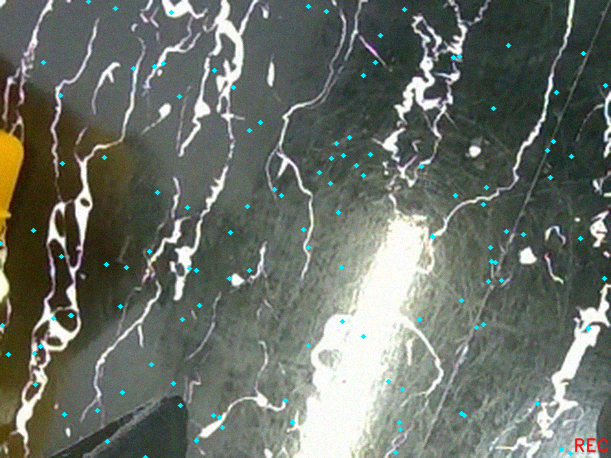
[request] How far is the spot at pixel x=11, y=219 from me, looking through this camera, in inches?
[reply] 16.2 in
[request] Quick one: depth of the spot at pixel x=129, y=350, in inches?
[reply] 14.7 in
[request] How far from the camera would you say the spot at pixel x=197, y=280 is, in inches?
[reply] 14.0 in
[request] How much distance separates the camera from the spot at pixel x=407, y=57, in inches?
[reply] 12.3 in
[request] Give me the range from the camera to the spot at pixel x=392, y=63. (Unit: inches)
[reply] 12.5 in
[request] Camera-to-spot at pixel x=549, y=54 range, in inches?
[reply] 11.3 in
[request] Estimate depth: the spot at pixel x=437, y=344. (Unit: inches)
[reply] 11.8 in
